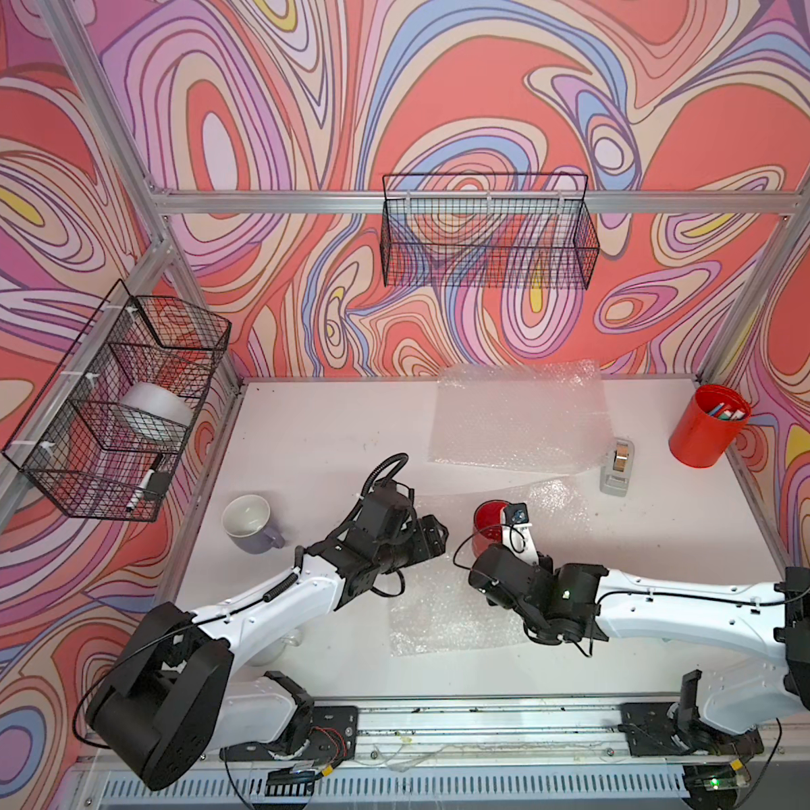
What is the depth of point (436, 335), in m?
1.176
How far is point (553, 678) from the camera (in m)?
0.818
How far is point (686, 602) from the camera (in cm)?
49.9
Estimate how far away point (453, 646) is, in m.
0.825
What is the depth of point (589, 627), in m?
0.547
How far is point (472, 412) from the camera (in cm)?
114.6
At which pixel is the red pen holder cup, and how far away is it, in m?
(705, 434), 0.988 m
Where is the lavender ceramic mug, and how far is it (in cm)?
(246, 520), 97.9 cm
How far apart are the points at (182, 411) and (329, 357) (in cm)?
50.1
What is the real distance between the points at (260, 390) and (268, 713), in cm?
79.4
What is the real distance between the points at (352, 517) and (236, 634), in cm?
25.5
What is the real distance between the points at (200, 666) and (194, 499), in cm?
73.4
